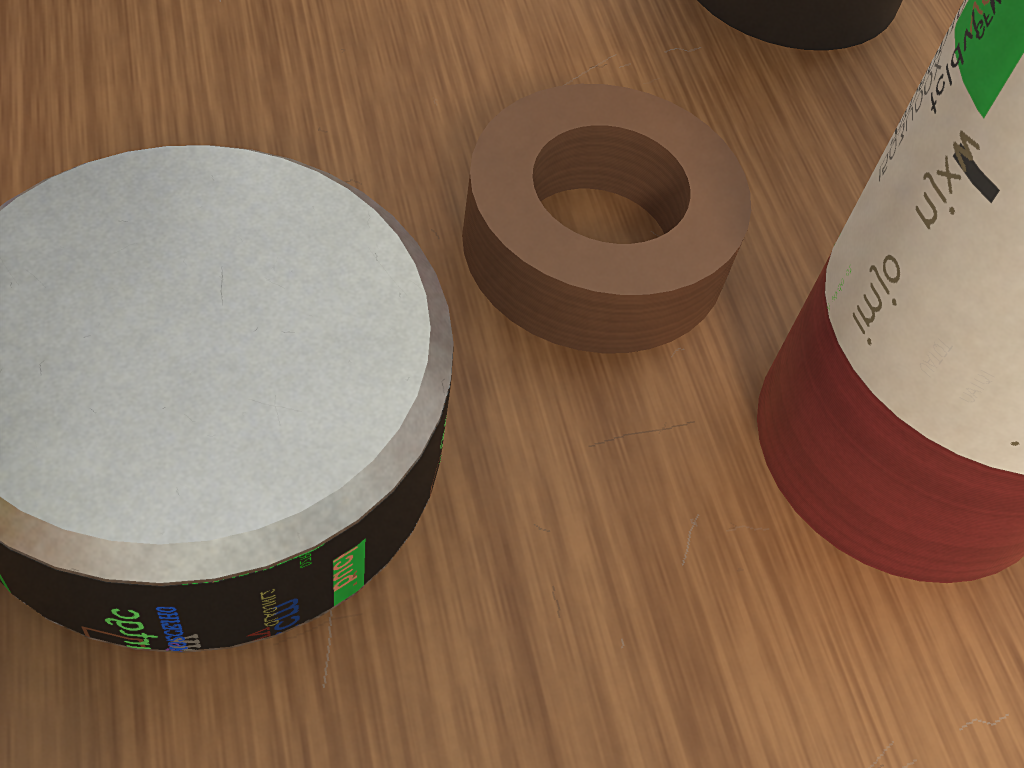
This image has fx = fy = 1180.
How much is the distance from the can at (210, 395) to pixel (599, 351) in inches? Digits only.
3.3
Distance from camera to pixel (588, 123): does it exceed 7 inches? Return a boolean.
true
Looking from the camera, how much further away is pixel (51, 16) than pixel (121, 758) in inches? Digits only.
3.5
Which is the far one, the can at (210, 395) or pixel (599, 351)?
pixel (599, 351)
